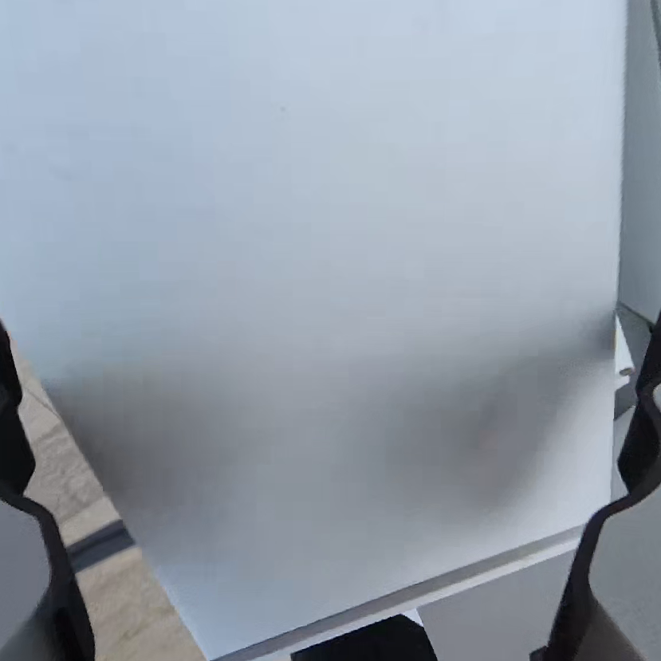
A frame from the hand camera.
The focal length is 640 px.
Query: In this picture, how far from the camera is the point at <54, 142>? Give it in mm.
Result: 93 mm
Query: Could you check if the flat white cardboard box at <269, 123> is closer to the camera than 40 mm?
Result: no
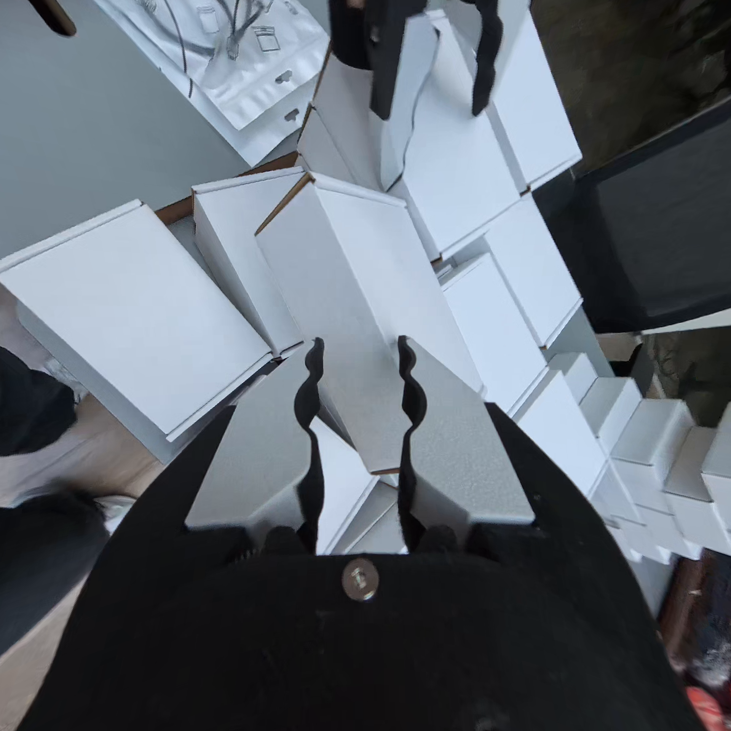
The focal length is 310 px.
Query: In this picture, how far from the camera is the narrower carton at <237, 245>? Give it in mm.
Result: 265 mm
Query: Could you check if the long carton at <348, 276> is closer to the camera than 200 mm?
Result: yes
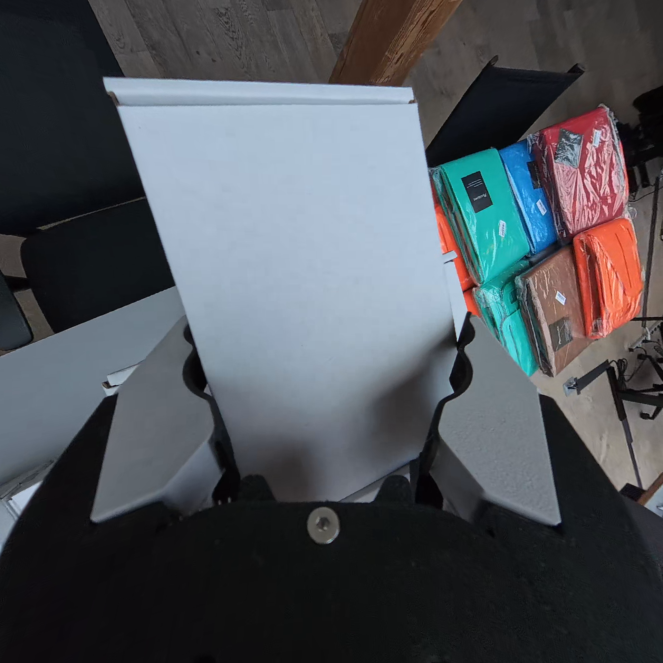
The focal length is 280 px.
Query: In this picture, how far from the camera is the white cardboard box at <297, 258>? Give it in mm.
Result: 94 mm
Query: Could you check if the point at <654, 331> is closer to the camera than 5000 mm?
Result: yes
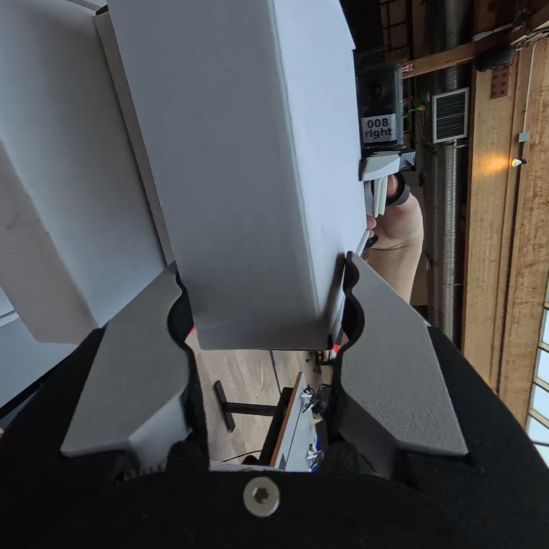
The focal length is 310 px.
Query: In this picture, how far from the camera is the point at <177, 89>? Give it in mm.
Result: 92 mm
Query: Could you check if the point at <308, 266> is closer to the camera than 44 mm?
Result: no
